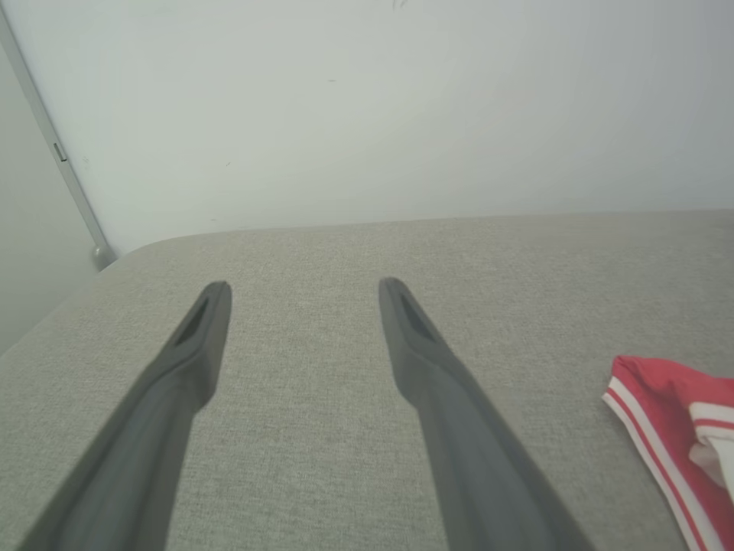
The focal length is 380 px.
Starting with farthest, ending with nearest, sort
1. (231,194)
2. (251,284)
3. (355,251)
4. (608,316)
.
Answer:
(231,194) → (355,251) → (251,284) → (608,316)

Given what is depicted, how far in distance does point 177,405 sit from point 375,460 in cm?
16.7

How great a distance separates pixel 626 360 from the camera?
23.1cm

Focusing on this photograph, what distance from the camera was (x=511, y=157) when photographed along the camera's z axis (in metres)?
0.634

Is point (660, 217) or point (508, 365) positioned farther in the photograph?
point (660, 217)

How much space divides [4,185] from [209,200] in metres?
0.356

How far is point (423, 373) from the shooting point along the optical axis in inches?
3.07

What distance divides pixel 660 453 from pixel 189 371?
0.234 metres

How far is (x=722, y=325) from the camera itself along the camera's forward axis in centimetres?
27.9

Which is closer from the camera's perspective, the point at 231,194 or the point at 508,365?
the point at 508,365

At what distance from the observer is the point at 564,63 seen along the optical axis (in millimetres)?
558

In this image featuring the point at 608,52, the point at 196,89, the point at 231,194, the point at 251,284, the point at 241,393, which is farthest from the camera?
the point at 231,194

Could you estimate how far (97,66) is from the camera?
23.40 inches

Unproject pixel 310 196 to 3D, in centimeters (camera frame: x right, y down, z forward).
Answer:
(-10.8, -15.1, 70.1)

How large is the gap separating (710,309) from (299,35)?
1.960 ft

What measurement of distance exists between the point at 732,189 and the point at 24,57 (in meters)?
1.255

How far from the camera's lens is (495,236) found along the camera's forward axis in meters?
0.427

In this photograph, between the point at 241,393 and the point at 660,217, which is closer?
the point at 241,393

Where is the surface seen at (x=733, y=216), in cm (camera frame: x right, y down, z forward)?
(40.6, -6.6, 43.7)

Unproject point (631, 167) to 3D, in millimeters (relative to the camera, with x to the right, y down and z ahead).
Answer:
(425, -173, 631)

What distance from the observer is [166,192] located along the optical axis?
2.381 feet

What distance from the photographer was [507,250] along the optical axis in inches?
15.39

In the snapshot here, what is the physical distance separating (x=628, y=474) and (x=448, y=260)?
0.221 m
